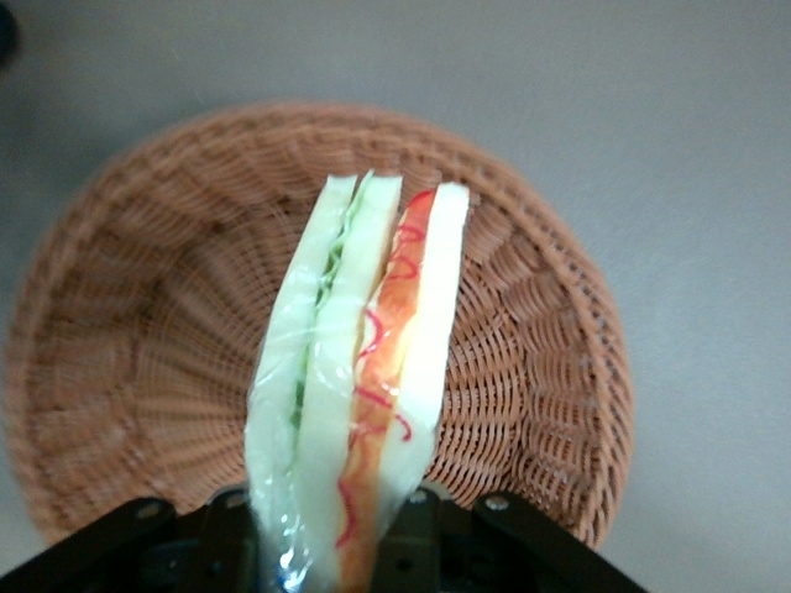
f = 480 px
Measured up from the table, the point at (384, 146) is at 5.4 centimetres.
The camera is 26.3 centimetres above the table.
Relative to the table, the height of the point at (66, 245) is 5.7 centimetres.
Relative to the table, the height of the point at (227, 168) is 4.4 centimetres.
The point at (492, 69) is 0.0 centimetres above the table.
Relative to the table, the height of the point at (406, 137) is 5.8 centimetres.
